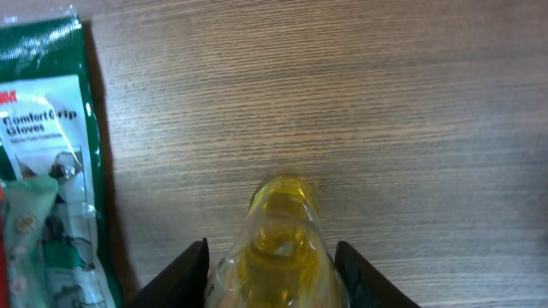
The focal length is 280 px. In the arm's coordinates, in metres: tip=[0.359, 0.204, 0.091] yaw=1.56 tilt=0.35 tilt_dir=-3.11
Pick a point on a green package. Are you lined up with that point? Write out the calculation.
Green package: at (50, 145)
Going straight down, the gripper lands at: (273, 192)
Offset right in the picture ≈ -0.151 m
Offset up in the picture ≈ 0.031 m
Picture right, in the arm's axes = (cos(yaw), sin(yaw)) = (cos(1.56), sin(1.56)) = (0.011, 1.000)
Picture up, in the arm's axes = (-sin(yaw), cos(yaw)) = (-1.000, 0.011)
Move = offset right × picture right + offset up × picture up = -0.151 × (0.011, 1.000) + 0.031 × (-1.000, 0.011) = (-0.033, -0.151) m
New position = tip + move = (0.359, 0.204) + (-0.033, -0.151) = (0.326, 0.053) m
Distance to move = √((-0.033)² + (-0.151)²) = 0.155 m
Lined up (within 0.02 m)? 0.155 ≥ 0.02, so no
